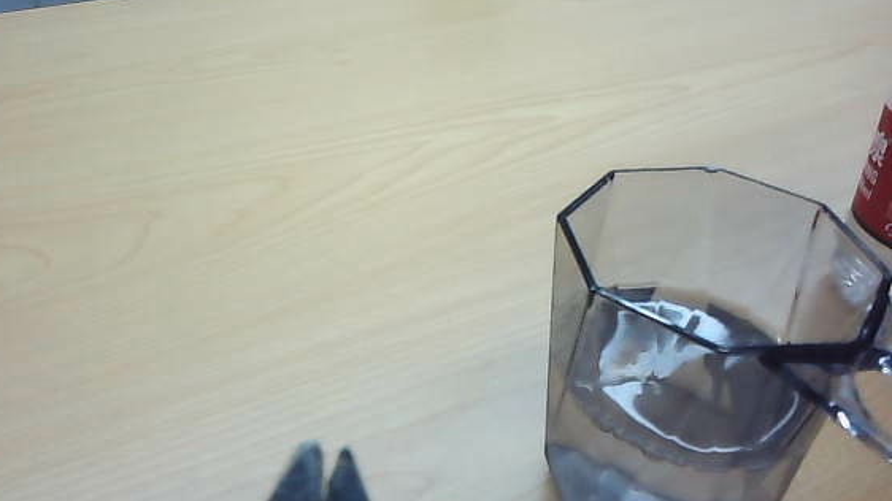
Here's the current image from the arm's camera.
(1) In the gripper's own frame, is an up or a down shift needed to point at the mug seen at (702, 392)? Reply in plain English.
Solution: It's down in the gripper's frame.
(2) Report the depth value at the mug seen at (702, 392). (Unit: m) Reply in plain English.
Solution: That's 0.171m.
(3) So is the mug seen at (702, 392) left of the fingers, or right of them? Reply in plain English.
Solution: Right, I think.
